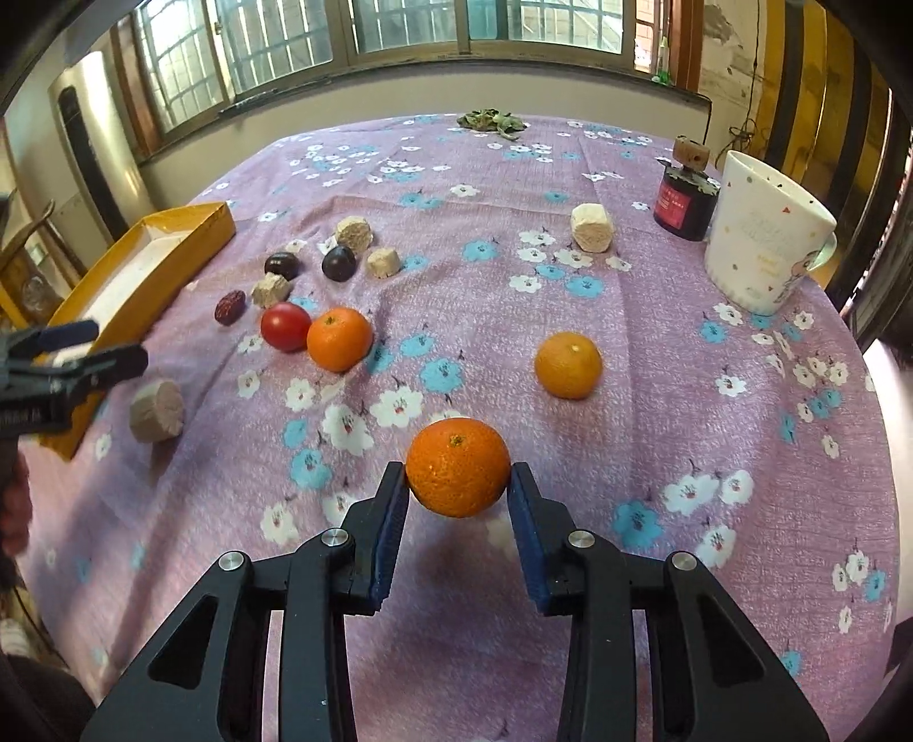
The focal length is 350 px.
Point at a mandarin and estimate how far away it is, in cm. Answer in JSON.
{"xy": [457, 466], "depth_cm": 10.3}
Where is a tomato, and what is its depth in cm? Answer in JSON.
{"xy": [285, 326], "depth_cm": 18.3}
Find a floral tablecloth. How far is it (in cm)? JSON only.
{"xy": [655, 399], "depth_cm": 16.0}
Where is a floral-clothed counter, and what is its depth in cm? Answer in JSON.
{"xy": [655, 354], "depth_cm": 17.7}
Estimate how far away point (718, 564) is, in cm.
9.0
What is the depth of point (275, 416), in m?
0.17
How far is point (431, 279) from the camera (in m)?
0.22
